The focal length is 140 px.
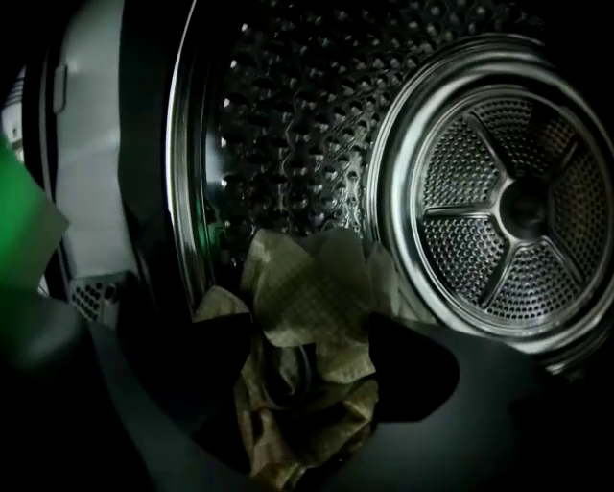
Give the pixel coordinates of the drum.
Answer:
[499, 211]

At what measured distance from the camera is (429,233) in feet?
0.783

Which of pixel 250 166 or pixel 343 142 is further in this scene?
pixel 343 142

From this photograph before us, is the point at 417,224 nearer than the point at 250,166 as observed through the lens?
No

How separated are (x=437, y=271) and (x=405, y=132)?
28.3cm

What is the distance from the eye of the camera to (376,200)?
0.285 metres

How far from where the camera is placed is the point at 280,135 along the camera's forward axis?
16.4cm

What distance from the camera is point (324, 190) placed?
0.239m

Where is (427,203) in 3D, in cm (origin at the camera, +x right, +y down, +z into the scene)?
(24.1, -7.9, 23.2)

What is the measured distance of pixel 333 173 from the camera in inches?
9.27

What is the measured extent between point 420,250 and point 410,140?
0.729 ft

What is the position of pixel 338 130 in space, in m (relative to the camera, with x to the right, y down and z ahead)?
(0.054, -0.186, 0.200)

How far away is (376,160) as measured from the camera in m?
0.260

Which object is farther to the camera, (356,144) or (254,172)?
(356,144)

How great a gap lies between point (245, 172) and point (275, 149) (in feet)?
0.170

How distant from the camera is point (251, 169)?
16.4 centimetres

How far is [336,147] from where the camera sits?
216mm

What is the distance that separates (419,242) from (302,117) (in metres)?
0.314

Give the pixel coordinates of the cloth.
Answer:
(307, 288)
